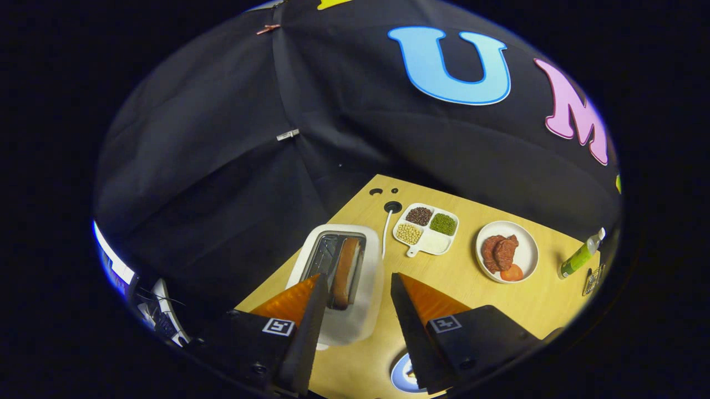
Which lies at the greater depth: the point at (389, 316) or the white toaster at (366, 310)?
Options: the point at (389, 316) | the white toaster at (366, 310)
the point at (389, 316)

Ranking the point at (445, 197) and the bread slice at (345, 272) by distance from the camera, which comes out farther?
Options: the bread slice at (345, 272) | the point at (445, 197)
the point at (445, 197)

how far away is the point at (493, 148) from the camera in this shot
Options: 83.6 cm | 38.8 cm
38.8 cm

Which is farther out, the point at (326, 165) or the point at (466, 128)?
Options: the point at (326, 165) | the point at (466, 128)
the point at (326, 165)

